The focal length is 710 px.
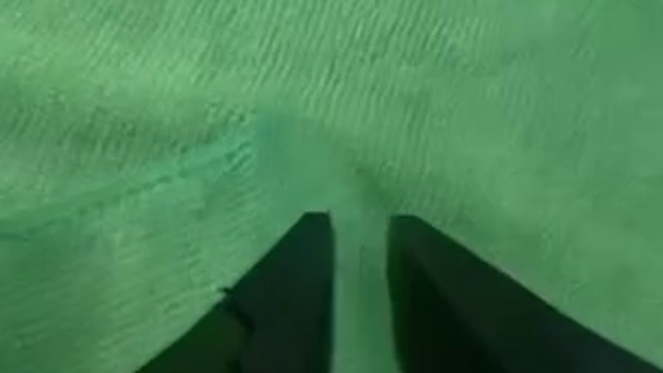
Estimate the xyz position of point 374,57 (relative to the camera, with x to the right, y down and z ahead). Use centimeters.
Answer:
(0.9, -2.8, 15.1)

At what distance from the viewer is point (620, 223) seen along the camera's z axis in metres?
0.154

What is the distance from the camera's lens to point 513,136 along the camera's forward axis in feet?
0.505

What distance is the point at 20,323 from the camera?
0.410 ft

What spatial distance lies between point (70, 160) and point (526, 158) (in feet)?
0.308

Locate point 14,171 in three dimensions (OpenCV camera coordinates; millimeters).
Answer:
(-60, -3, 131)

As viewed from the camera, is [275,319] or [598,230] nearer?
[275,319]

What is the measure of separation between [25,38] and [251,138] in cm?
5.0

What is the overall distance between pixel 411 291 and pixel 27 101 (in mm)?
85

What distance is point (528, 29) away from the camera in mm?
160

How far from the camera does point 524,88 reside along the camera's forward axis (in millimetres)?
157

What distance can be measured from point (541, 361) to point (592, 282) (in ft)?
0.302

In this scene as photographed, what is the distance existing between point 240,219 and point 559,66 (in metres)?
0.080

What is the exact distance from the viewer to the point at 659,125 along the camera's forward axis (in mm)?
161

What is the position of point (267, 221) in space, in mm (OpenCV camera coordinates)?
(-12, 6, 136)

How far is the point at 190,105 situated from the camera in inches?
5.44

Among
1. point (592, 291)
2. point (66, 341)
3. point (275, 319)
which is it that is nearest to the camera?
point (275, 319)

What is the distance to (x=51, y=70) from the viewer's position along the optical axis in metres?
0.135

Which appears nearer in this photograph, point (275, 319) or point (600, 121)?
point (275, 319)

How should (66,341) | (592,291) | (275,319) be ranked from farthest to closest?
1. (592,291)
2. (66,341)
3. (275,319)

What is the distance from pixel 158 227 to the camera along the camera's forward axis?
13.2cm

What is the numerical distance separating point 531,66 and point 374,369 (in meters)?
0.075
